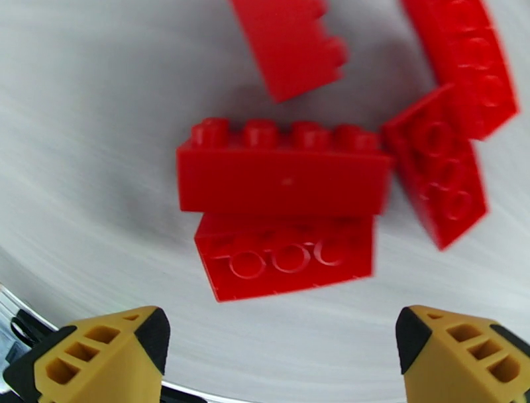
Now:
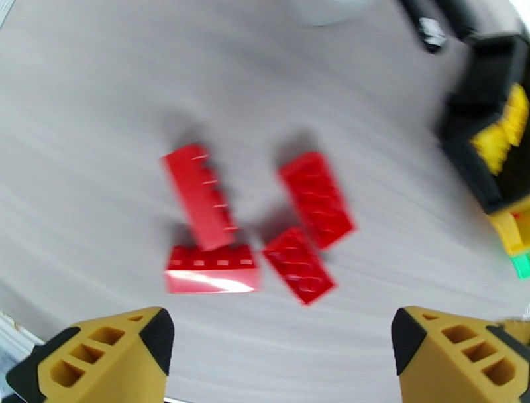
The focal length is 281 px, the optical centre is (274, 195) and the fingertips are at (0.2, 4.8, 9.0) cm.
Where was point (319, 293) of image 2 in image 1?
[465, 226]
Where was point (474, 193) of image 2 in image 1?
out of view
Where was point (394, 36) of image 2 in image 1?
out of view
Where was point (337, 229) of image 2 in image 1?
[498, 108]
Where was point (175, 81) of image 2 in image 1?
out of view
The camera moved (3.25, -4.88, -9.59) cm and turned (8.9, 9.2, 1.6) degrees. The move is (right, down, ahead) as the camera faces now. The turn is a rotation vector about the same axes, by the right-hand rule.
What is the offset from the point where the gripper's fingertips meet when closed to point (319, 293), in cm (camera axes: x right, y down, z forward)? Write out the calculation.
In image 1: (465, 226)
Lens distortion: too large to triangulate
Depth ≈ 20.8 cm
Right of the camera ≈ 3.6 cm
Down from the camera ≈ 7.7 cm
From the fingertips = (right, down, depth) - fingertips = (3.6, 7.7, 20.8) - (0.2, 4.8, 9.0) = (3.4, 2.9, 11.8) cm
Between the fingers? no
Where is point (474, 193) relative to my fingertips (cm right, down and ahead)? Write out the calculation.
In image 1: out of view, so can't triangulate
Depth ≈ 21.7 cm
Right of the camera ≈ 19.4 cm
Down from the camera ≈ -0.2 cm
From the fingertips = (right, down, depth) - fingertips = (19.4, -0.2, 21.7) - (0.2, 4.8, 9.0) = (19.2, -5.0, 12.7) cm
Between the fingers? no
